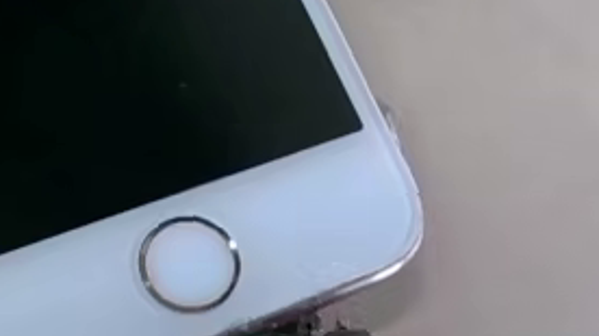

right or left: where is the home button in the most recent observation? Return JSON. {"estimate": "left"}
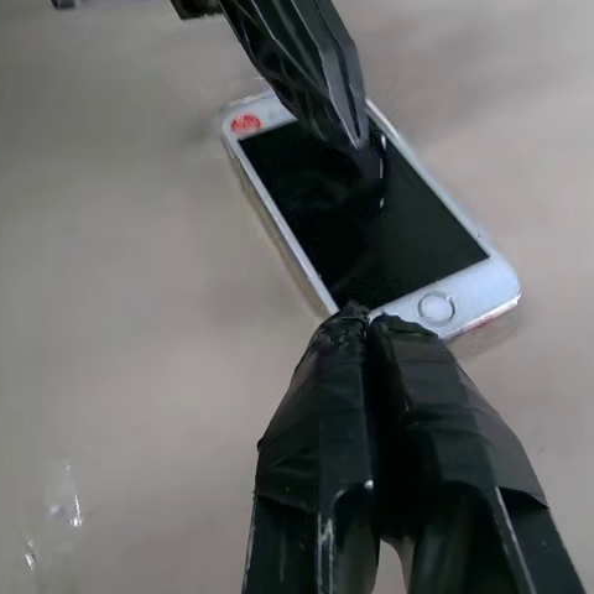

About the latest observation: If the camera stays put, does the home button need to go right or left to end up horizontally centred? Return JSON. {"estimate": "left"}
